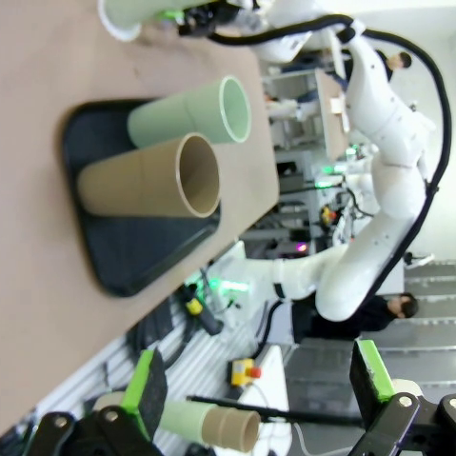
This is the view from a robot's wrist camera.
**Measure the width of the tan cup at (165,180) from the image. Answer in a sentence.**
In reality, the tan cup at (165,180) is 2.8 inches wide.

